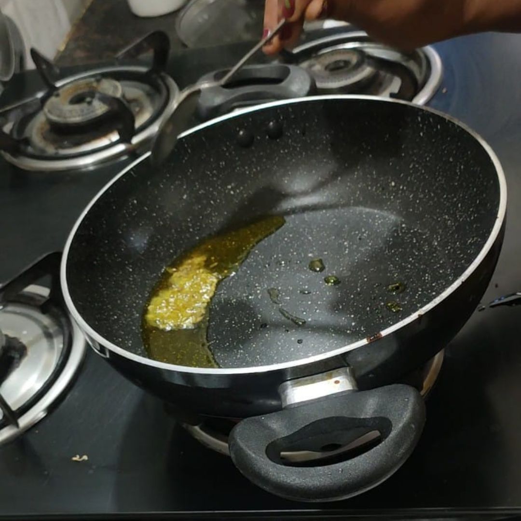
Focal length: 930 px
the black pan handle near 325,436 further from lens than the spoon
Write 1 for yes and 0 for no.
0
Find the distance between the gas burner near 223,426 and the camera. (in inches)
Its depth is about 20.3 inches.
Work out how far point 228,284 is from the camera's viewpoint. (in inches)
I'd estimate 23.9 inches.
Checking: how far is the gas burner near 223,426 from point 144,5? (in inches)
They're about 21.5 inches apart.
